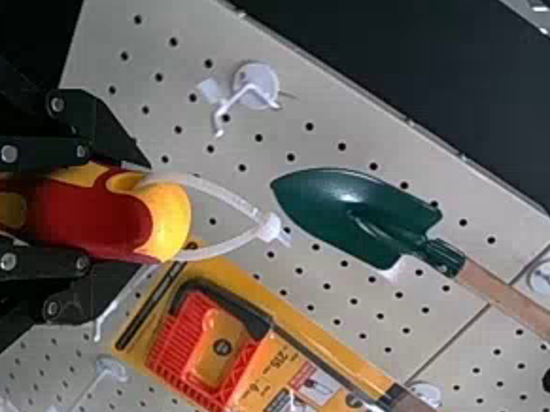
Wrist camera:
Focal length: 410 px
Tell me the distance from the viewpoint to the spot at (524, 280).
32.3 cm
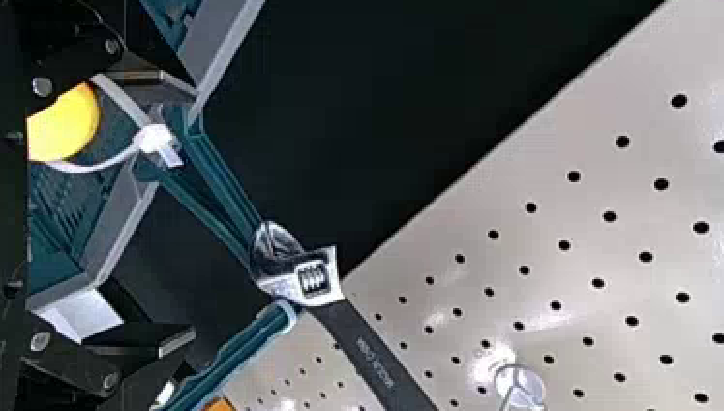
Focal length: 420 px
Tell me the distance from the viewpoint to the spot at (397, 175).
29.8 cm
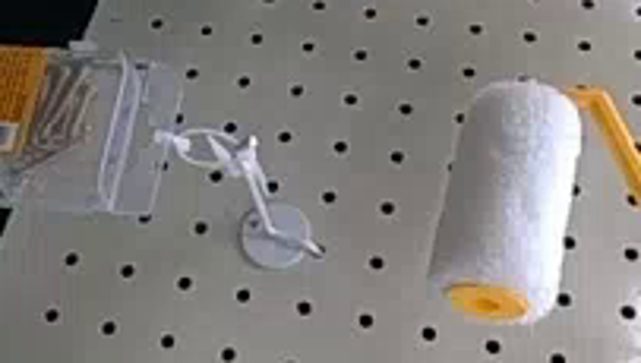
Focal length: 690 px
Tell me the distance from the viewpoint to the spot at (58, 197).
23.7 cm
